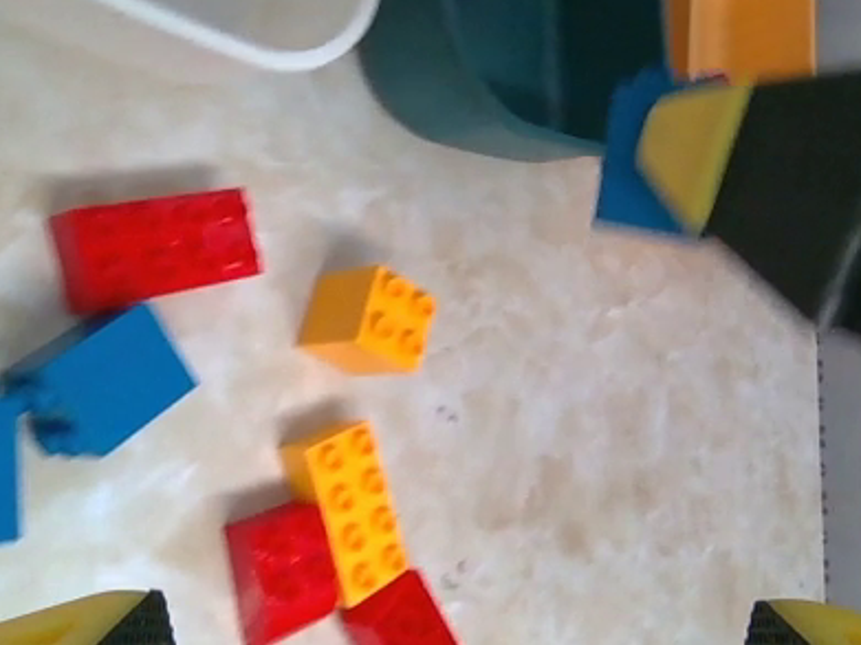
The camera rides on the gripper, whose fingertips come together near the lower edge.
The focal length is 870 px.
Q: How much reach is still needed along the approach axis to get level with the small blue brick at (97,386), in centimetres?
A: 14.6
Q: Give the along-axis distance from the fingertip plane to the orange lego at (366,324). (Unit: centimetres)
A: 21.5
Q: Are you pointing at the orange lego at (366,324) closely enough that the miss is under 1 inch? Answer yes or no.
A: No
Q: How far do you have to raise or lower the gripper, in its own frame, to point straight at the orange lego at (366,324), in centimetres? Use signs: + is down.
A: 6.8
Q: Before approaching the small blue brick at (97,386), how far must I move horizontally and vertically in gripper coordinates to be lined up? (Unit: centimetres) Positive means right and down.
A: -10.4, 5.4
